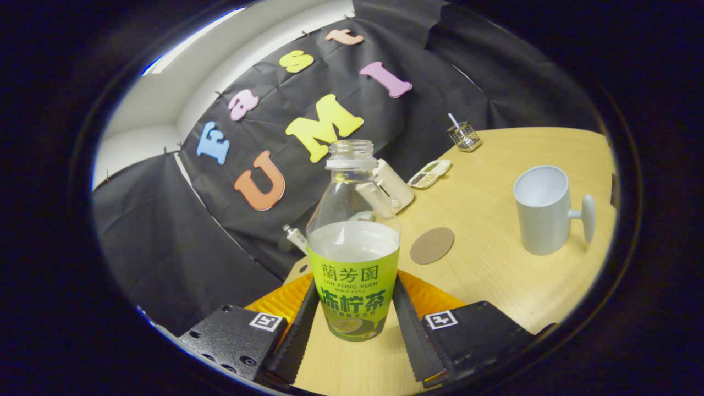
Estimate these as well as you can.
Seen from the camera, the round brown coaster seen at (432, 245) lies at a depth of 32.5 centimetres.
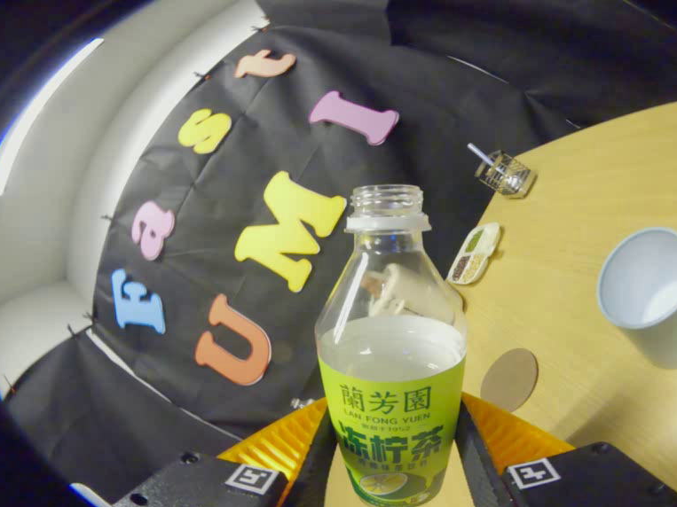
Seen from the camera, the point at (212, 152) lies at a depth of 92.9 centimetres.
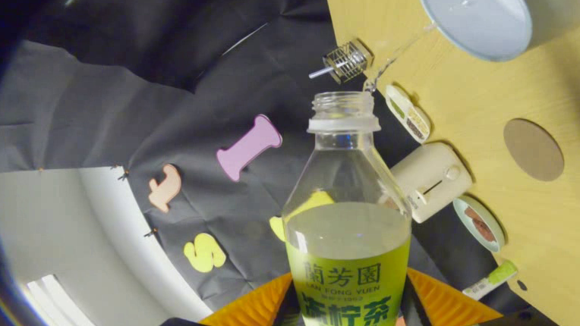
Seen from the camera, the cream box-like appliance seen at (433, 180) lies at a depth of 39.3 centimetres.
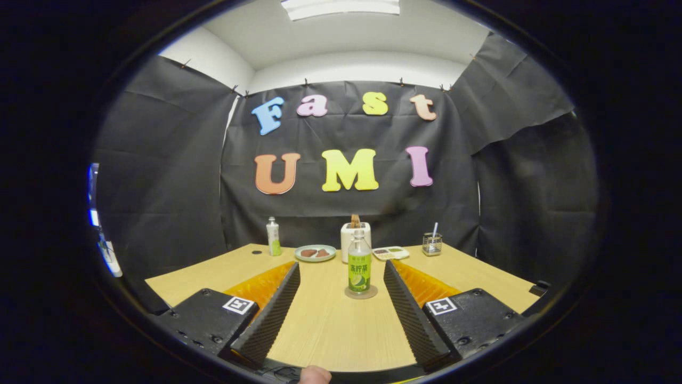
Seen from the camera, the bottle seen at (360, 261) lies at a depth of 41.1 centimetres.
